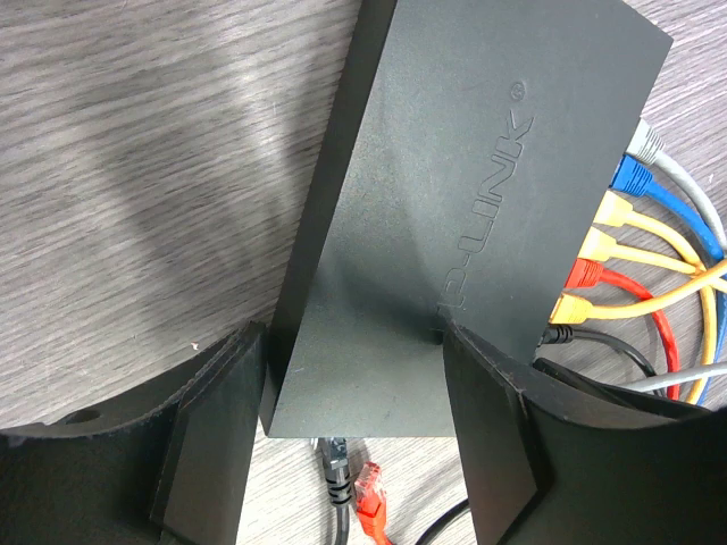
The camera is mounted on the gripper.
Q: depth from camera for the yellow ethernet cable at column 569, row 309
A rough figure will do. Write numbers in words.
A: one hundred eighty-six millimetres
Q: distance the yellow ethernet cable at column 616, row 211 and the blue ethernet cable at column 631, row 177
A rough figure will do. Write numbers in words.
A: fourteen millimetres
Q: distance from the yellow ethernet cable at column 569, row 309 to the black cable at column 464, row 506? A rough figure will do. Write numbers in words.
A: one hundred nine millimetres
